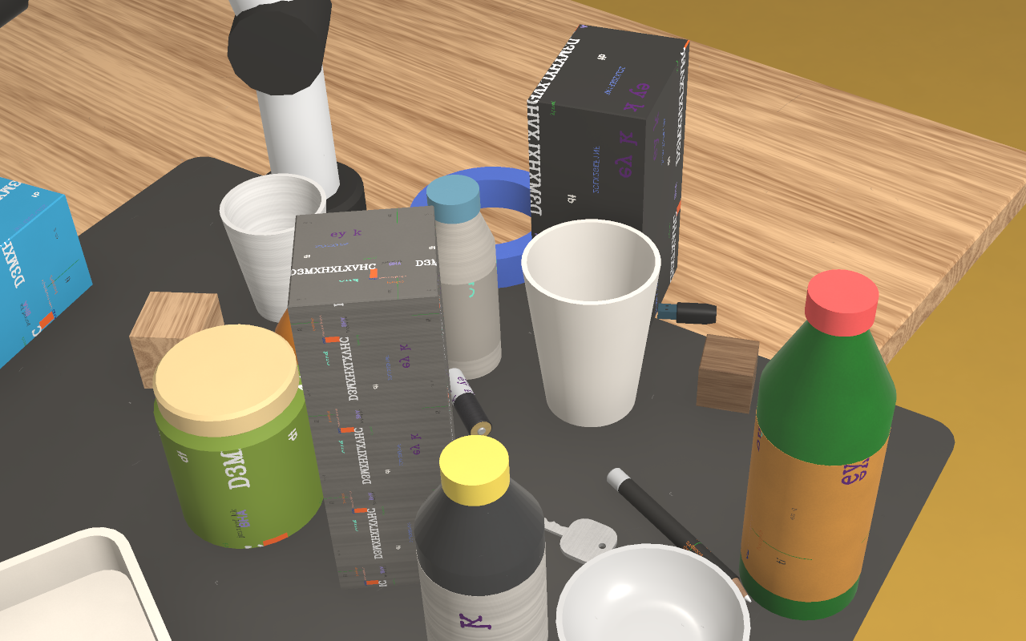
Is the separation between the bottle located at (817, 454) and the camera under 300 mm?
nope
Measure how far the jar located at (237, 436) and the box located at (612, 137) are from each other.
258 mm
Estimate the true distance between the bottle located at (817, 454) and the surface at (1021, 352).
1264 mm
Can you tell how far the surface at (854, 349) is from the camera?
578 mm
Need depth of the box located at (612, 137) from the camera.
734 mm
